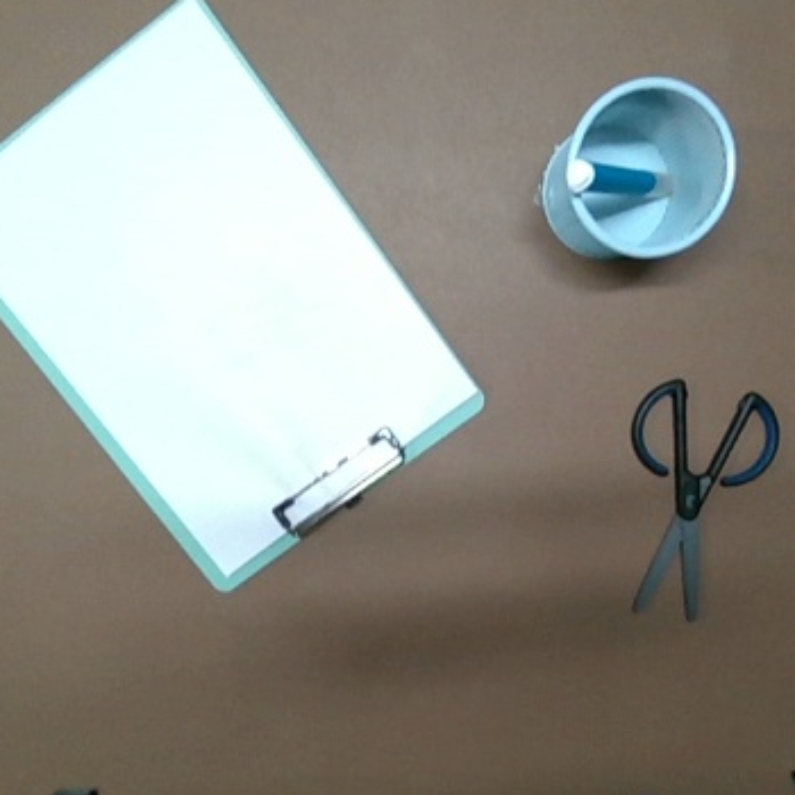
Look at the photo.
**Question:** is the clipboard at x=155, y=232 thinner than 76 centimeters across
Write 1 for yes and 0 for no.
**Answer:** 1

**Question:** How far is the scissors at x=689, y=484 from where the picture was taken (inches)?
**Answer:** Approx. 23.1 inches

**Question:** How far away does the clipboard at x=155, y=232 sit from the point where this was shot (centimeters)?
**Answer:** Approx. 55.3 centimeters

